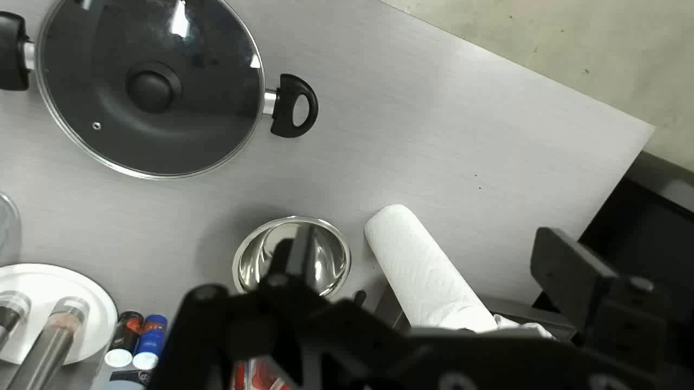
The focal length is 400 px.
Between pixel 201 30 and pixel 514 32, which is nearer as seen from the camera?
pixel 201 30

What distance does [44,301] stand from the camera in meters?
0.657

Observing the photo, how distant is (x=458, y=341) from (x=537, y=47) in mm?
1643

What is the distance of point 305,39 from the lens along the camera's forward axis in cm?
56.4

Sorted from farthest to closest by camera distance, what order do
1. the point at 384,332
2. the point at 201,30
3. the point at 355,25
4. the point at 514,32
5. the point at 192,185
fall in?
1. the point at 514,32
2. the point at 192,185
3. the point at 355,25
4. the point at 201,30
5. the point at 384,332

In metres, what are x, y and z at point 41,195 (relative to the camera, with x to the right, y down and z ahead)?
(-0.457, -0.002, 0.592)

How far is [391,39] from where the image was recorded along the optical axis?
58.7cm

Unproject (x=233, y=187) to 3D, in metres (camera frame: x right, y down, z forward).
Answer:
(-0.189, -0.015, 0.650)

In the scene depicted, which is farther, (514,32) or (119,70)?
(514,32)

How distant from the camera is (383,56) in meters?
0.596

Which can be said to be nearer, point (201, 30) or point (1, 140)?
point (201, 30)

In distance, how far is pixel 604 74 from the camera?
5.209 ft

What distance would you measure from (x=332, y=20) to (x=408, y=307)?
41.3cm

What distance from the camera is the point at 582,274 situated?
12.9 centimetres

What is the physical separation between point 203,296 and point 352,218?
2.018 ft

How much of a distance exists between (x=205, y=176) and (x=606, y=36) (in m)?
1.606

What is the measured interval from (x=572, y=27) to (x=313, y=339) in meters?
1.737

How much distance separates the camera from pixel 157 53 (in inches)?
17.86

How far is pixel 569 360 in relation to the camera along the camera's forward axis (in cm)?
8.8

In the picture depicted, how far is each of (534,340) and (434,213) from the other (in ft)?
2.164

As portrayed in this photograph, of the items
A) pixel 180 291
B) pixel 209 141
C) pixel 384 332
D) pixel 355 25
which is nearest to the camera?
pixel 384 332

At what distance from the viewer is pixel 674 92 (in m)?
1.695

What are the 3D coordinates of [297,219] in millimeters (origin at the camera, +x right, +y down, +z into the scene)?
(-81, 35, 624)
